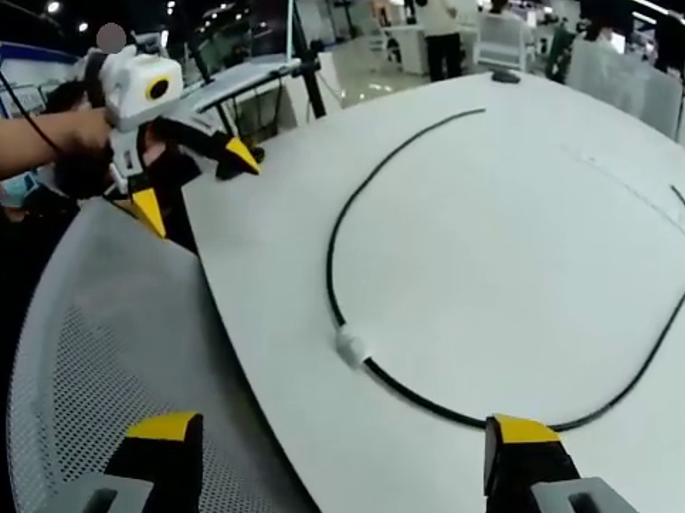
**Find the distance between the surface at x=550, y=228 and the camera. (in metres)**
Approximately 0.281 m

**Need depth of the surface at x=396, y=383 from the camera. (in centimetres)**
Approximately 20.1 cm

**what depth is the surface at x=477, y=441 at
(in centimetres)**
Approximately 16.1 cm

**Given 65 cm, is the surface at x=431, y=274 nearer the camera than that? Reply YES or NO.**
YES

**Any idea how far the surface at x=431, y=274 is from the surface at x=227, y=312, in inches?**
Approximately 8.1 in

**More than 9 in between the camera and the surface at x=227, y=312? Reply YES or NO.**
YES

